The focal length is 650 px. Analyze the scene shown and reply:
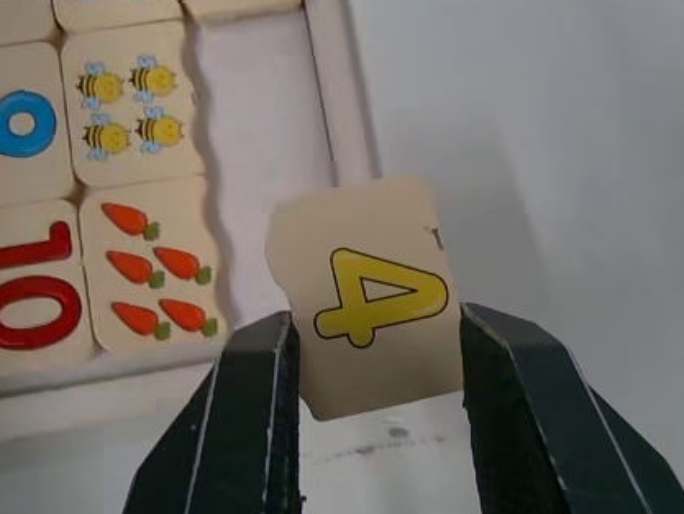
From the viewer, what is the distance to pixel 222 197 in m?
0.141

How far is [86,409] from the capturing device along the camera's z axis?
0.133m

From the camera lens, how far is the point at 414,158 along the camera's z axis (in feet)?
0.488

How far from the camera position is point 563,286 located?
14.9 cm

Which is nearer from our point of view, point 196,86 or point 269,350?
point 269,350

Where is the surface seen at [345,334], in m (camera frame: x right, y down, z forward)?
(0.000, 0.012, 0.097)

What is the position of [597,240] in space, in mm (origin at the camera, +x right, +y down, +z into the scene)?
(59, -4, 151)

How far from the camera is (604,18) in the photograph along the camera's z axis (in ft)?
0.518

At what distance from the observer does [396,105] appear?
15.0cm

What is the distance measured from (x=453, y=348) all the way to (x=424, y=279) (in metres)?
0.011

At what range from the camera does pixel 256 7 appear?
145 millimetres

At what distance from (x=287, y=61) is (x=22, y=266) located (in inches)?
2.88

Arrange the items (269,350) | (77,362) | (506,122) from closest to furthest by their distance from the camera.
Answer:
1. (269,350)
2. (77,362)
3. (506,122)

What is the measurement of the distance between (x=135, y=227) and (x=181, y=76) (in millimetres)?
35

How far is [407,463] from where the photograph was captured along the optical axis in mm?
141

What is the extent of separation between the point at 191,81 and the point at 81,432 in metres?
0.080

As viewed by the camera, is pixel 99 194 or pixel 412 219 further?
pixel 99 194

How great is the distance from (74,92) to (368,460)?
10.3cm

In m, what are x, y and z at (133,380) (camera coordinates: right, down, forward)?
(-0.044, 0.026, 0.134)

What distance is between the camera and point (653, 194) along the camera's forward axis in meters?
0.153

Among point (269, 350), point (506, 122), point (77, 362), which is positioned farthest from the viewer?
point (506, 122)

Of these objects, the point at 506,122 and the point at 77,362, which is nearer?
the point at 77,362
